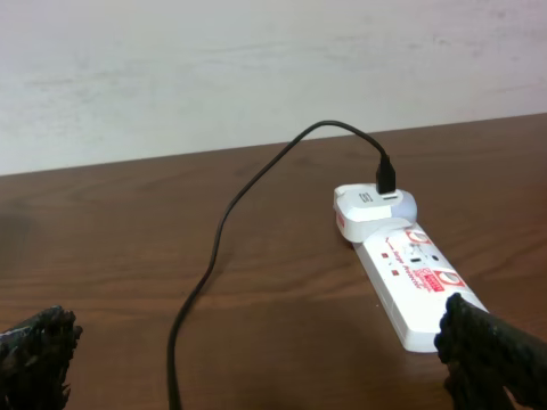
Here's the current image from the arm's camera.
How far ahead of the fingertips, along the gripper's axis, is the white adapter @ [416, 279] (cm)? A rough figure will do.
17 cm.
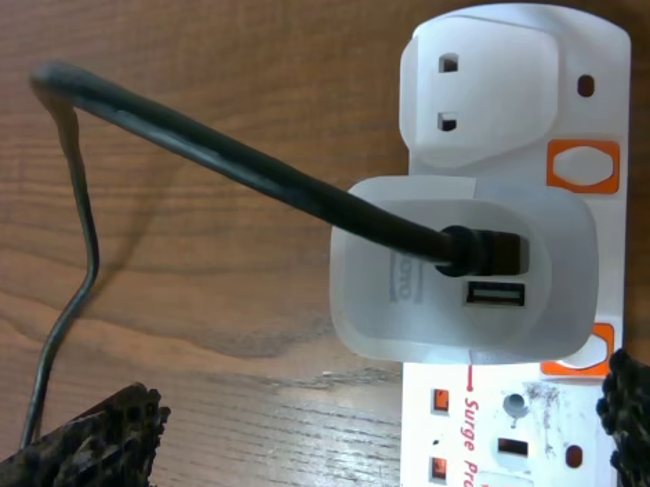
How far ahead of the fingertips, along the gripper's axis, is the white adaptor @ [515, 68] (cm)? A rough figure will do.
7 cm.
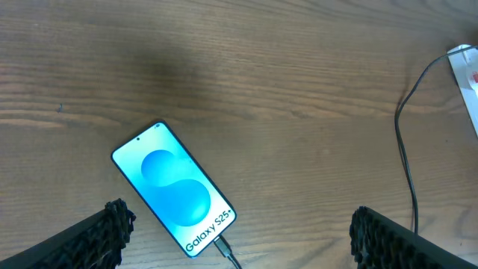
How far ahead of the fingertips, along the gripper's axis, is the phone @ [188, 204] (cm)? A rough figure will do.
15 cm.
